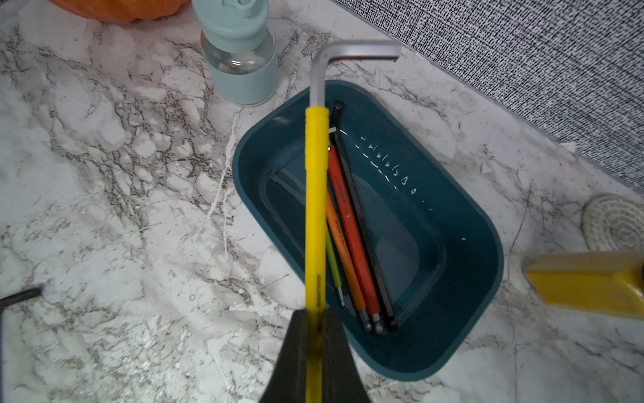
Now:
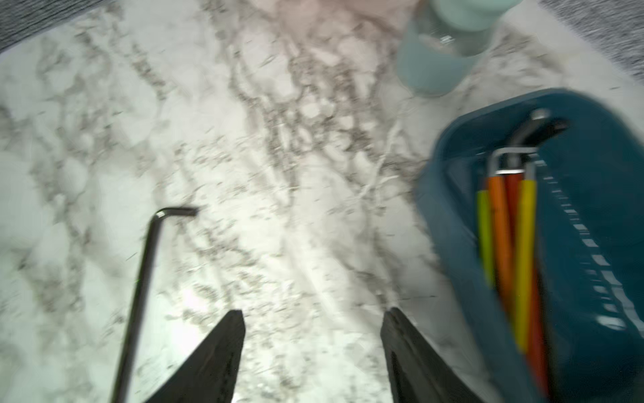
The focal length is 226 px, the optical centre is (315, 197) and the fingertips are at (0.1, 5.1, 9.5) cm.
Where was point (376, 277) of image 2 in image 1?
[237, 279]
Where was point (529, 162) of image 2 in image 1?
[336, 138]
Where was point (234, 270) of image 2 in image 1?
[97, 330]
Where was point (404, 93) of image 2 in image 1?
[232, 108]
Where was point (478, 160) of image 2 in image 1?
[300, 148]
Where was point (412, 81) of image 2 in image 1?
[231, 98]
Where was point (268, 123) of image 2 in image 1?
[103, 174]
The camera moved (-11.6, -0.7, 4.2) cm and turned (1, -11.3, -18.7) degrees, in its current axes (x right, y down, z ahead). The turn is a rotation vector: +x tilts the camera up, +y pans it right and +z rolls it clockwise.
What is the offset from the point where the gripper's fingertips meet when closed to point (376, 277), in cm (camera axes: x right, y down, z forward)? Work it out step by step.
Same point in image 1: (237, 279)
Lens distortion: small
Without the rotation = (237, 279) rotated by (-1, 11.3, 18.7) degrees = (262, 258)
Parallax in x = 262 - 376 = -114 px
Pixels from centre = 262 - 315 = -53 px
Depth = (focal length × move right - pixels from centre × move ahead) / parallax = (226 × (-11.6) - (-53) × 4.2) / (-114) = (-2621.6 - (-222.6)) / (-114) = -2399 / (-114) = 21.0 cm
Right of the camera ≈ 5.8 cm
Down from the camera ≈ 7.0 cm
From the fingertips = (right, down, depth) - fingertips = (5.8, 7.0, 21.0) - (0.1, 5.1, 9.5) = (5.7, 1.9, 11.5) cm
Between the fingers? no
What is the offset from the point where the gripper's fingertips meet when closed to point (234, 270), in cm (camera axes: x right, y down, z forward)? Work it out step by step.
Same point in image 1: (97, 330)
Lens distortion: small
Without the rotation = (97, 330) rotated by (-1, 11.3, 18.7) degrees = (143, 255)
Parallax in x = 143 - 234 = -91 px
Pixels from centre = 143 - 315 = -172 px
Depth = (focal length × move right - pixels from centre × move ahead) / parallax = (226 × (-11.6) - (-172) × 4.2) / (-91) = (-2621.6 - (-722.4)) / (-91) = -1899.2 / (-91) = 20.9 cm
Right of the camera ≈ -7.4 cm
Down from the camera ≈ 6.3 cm
From the fingertips = (right, down, depth) - fingertips = (-7.4, 6.3, 20.9) - (0.1, 5.1, 9.5) = (-7.5, 1.2, 11.4) cm
Between the fingers? no
